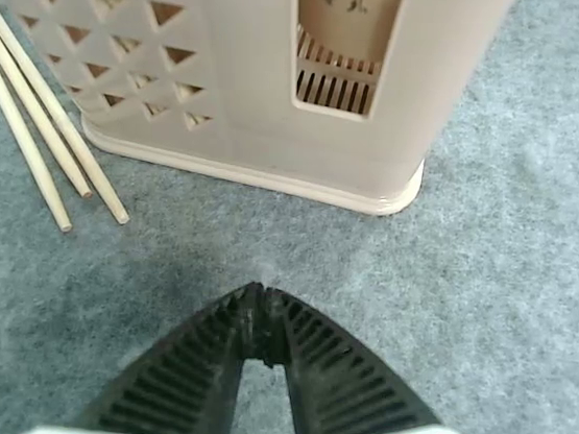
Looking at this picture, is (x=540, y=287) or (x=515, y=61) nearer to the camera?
(x=540, y=287)

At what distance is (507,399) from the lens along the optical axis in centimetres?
15.8

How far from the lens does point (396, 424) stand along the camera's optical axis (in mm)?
83

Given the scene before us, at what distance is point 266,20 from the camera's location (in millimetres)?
113

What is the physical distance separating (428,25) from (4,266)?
0.538 ft

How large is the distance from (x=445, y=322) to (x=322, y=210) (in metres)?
0.062

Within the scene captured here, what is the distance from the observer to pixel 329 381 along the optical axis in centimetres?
9.4

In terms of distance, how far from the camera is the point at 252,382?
0.159 m

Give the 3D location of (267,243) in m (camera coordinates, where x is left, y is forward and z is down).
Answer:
(0.008, 0.180, 0.010)

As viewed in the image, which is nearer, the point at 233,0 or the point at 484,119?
the point at 233,0

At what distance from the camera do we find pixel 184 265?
0.176 m

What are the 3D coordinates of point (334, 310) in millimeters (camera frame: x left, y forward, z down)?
(-16, 170, 34)

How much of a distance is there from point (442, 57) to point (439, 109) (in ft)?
0.074

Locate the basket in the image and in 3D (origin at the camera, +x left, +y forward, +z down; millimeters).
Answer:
(244, 92), at (13, 141, -37)

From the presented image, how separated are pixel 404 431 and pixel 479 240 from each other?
0.118 metres

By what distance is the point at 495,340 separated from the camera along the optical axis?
0.546ft

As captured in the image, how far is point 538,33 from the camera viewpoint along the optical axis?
230 mm
